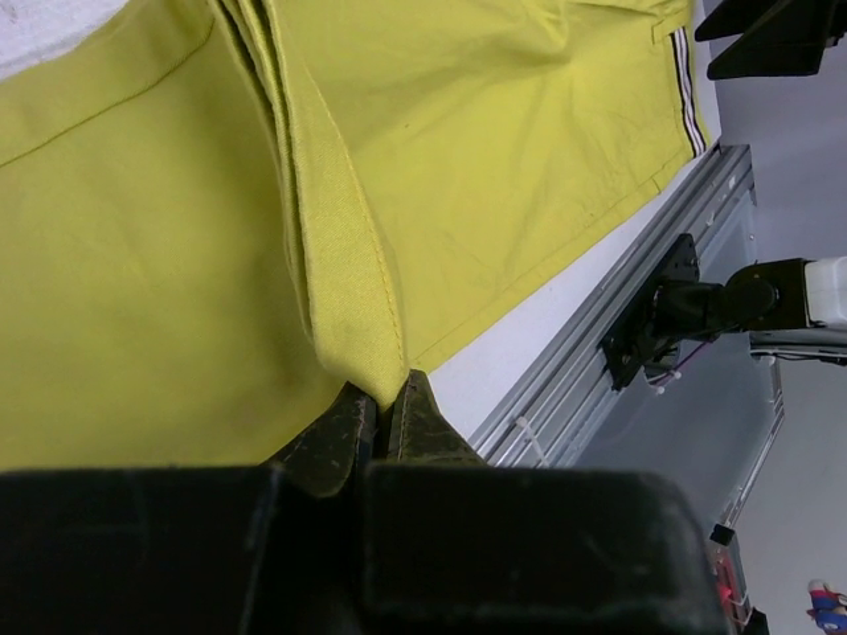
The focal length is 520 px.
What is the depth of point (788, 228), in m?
0.712
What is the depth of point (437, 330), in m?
0.362
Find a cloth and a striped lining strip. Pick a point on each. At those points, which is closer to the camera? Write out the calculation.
Cloth: pixel (339, 237), depth ≈ 13.8 cm
Striped lining strip: pixel (680, 40), depth ≈ 45.4 cm
Depths: 13.8 < 45.4
Closer: cloth
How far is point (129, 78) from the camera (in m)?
0.212
